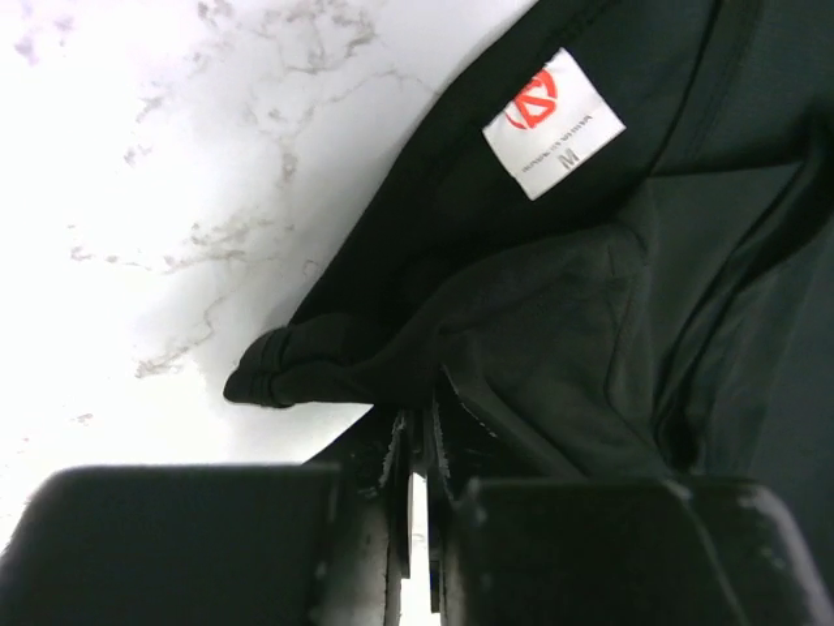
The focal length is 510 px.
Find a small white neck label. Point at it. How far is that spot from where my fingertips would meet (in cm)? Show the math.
Where the fingertips would meet: at (418, 378), depth ≈ 14.9 cm
Small white neck label: at (557, 123), depth ≈ 13.6 cm
Forward = object depth − fingertip depth = 13.6 − 14.9 = -1.3 cm
Right of the fingertips ≈ 3.7 cm
Down from the fingertips ≈ -7.0 cm
Total distance = √(forward² + right² + down²) = √((-1.3)² + 3.7² + (-7.0)²) = 8.0 cm
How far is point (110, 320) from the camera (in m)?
0.117
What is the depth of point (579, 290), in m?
0.152
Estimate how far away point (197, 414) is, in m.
0.133
